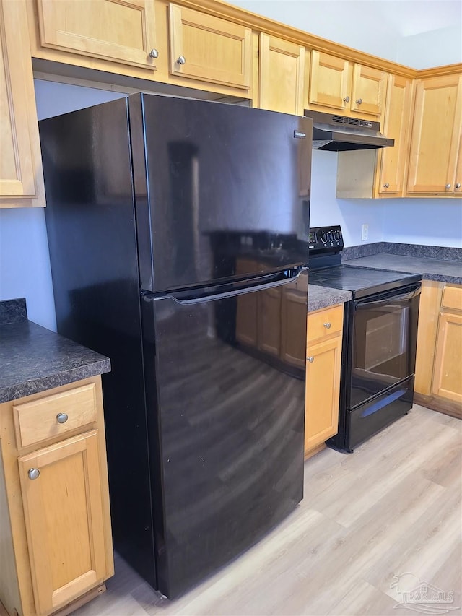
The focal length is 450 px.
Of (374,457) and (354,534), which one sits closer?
(354,534)

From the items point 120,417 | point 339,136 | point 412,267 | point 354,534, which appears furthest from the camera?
point 412,267

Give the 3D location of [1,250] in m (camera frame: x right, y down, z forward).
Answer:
(-0.87, -0.22, 1.70)

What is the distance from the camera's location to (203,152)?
131 centimetres

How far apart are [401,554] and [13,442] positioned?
152 centimetres

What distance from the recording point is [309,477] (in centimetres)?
226

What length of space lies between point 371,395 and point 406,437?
39 centimetres

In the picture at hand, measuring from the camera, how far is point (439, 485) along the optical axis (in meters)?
2.20

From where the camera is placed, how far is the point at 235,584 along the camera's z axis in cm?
164

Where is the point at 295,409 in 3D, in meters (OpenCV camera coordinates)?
(0.27, 0.42, 1.88)

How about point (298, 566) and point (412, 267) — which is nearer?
point (298, 566)

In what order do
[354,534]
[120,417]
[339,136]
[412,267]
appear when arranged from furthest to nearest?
[412,267], [339,136], [354,534], [120,417]

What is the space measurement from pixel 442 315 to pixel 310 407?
44.6 inches

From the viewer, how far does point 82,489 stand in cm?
140

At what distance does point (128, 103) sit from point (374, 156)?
81.4 inches

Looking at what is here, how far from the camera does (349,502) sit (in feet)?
6.84

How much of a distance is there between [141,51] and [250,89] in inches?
21.5

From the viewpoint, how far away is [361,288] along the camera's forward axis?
2.28 meters

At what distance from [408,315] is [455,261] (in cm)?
81

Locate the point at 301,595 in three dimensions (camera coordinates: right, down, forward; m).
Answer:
(0.25, 1.02, 1.60)

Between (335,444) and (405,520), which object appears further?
(335,444)

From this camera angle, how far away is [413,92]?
2889 millimetres

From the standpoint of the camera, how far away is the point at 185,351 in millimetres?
1387
